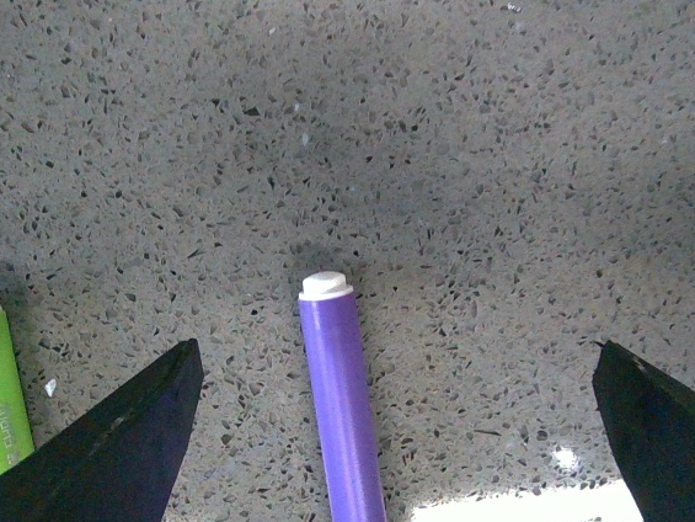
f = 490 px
### i need the depth for the spot at <36, 410>
Give it in centimeters.
13.8cm.

### Depth estimate for the spot at <418, 340>, please. Give it in centimeters.
14.5cm.

### Q: distance between the spot at <396, 137> and the spot at <493, 69> (centimeters)?
3.5cm.

### Estimate the distance that separates the spot at <21, 52> and the spot at <80, 3>. Give it in centimeters.
2.1cm.

### How far is the spot at <396, 137> from where the picture was taken (centimeters)?
14.1cm.

### Tell me the distance between the camera and the spot at <80, 3>. Give it in centimeters.
13.3cm.

